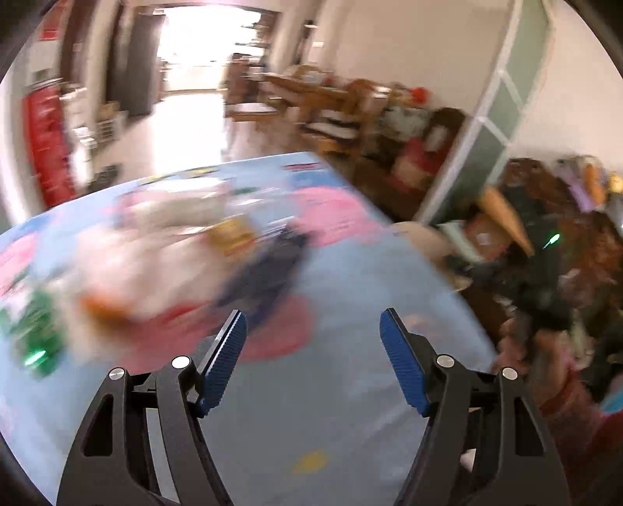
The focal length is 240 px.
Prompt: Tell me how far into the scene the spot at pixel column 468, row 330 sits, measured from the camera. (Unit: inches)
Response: It's roughly 11.3 in from the lens.

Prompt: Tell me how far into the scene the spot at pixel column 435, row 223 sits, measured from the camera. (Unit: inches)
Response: It's roughly 45.5 in from the lens.

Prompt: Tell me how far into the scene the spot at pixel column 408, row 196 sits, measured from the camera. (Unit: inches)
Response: It's roughly 51.7 in from the lens.

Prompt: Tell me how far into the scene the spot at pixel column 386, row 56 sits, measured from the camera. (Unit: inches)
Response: It's roughly 68.7 in from the lens.

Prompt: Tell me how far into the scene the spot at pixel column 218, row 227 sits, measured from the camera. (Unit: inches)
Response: It's roughly 10.4 in from the lens.

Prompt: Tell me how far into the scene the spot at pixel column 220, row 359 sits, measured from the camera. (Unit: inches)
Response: It's roughly 3.1 in from the lens.

